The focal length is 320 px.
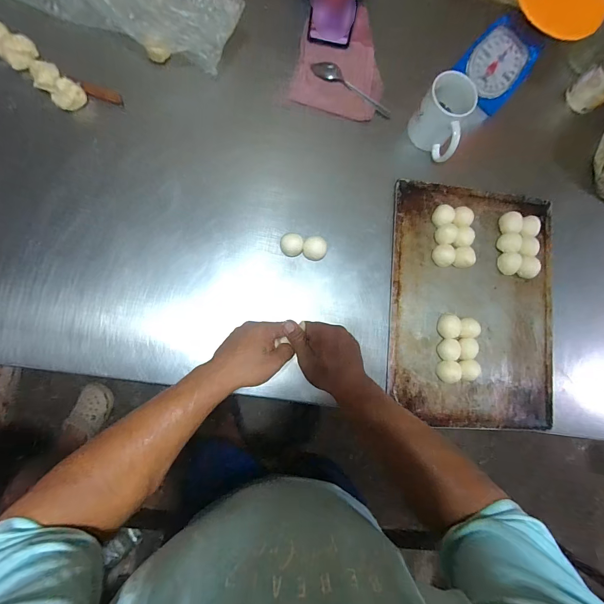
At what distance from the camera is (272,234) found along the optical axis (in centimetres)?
58.0

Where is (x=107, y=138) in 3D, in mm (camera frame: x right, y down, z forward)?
(-325, -273, 566)

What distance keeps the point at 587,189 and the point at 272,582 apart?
3.018 feet

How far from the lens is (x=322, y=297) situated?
0.577 metres

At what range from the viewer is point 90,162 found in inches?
22.21

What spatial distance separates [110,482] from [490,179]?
1.074 metres

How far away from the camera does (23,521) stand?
10.84 inches

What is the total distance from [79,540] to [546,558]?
410 mm

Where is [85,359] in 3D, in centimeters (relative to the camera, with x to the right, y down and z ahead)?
(-34.3, 9.3, 52.2)

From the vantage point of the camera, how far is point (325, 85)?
61.2cm

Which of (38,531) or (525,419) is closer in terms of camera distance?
(38,531)

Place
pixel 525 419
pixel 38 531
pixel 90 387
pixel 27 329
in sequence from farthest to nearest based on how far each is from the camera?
pixel 90 387 → pixel 525 419 → pixel 27 329 → pixel 38 531

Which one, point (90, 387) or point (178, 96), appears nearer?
point (178, 96)

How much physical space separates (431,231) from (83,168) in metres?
0.620

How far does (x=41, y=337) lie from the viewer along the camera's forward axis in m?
0.520

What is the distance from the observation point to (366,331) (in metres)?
0.572

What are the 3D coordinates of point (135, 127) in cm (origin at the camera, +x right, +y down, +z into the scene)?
(-28.2, -29.6, 57.4)

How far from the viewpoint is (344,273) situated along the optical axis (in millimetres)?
581

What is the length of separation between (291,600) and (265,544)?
0.225 feet

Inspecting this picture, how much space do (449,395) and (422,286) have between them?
206 mm

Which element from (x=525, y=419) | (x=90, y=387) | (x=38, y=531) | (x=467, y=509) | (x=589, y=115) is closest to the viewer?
(x=38, y=531)

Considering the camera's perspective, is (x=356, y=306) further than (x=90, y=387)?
No

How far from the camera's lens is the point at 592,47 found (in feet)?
2.167
